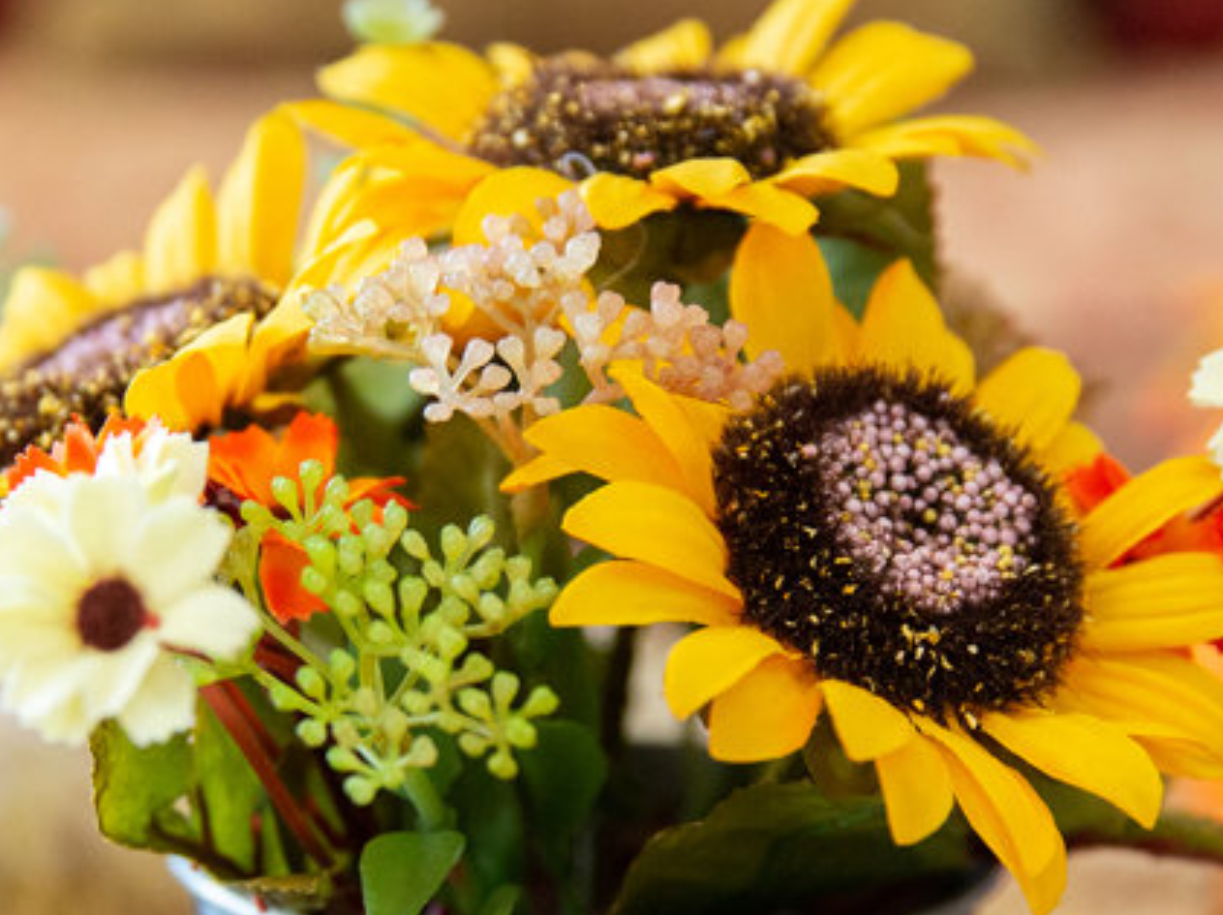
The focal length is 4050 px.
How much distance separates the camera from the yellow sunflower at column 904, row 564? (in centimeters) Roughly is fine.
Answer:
48
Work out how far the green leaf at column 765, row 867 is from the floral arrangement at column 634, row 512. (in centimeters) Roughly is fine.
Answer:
7
